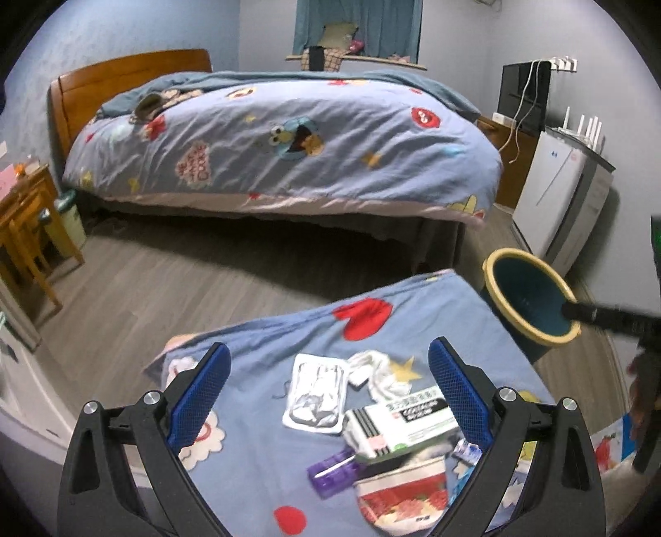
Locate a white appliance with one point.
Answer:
(557, 194)

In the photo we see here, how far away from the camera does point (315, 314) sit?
358 millimetres

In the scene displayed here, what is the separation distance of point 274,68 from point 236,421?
11.301ft

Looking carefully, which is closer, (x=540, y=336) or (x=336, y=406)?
(x=336, y=406)

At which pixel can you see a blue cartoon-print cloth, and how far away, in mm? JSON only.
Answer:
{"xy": [268, 343], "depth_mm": 319}

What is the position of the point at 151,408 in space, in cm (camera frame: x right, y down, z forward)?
(-5.7, 4.3, 5.7)

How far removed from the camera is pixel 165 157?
650mm

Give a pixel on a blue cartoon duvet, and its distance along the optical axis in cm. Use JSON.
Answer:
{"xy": [285, 141], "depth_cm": 56.9}

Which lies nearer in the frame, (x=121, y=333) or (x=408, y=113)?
(x=408, y=113)

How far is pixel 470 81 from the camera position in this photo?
6.250ft

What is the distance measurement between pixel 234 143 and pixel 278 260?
0.387 meters

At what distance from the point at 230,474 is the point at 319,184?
0.582 meters

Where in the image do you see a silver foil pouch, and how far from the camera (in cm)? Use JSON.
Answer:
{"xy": [316, 395], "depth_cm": 27.2}

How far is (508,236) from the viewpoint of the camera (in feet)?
3.370

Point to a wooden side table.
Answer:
(24, 223)

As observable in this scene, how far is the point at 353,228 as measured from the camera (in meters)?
0.678

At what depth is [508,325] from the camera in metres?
0.352

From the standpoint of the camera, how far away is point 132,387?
44.0 cm

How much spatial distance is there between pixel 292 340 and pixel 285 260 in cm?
50.4

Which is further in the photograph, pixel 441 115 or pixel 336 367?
pixel 441 115

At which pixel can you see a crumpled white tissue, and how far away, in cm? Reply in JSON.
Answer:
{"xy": [377, 370], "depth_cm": 29.7}

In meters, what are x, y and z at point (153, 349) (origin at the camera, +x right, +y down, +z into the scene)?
(-0.469, 0.202, 0.530)

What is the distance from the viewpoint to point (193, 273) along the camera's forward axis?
2.433 feet
